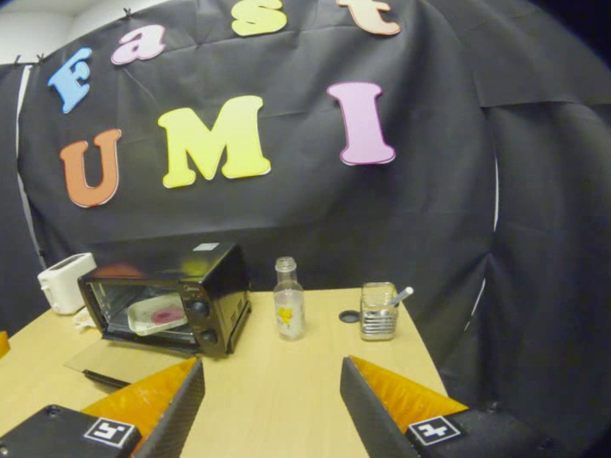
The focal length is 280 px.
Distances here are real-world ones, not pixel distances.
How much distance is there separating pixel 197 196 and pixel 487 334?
1110 mm

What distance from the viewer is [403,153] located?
756 mm

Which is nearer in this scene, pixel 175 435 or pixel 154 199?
pixel 175 435

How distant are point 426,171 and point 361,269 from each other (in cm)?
39.6

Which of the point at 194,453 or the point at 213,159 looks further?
the point at 213,159

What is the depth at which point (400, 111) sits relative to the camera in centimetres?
73.2

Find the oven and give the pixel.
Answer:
[166,300]

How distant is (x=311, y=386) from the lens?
0.402 metres

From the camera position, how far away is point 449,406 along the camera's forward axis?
0.261 ft

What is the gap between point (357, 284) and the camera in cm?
84.1

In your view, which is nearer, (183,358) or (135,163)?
(183,358)

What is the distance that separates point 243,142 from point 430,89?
63.4 centimetres

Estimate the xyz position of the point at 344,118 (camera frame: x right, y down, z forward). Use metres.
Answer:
(0.123, -0.367, 0.745)

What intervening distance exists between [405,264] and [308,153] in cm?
47.9

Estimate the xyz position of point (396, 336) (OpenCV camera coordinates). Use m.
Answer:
(0.205, 0.253, 0.527)

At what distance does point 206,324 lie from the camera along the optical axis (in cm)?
45.4

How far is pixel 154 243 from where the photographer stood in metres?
0.814

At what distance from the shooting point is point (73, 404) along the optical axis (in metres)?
0.264
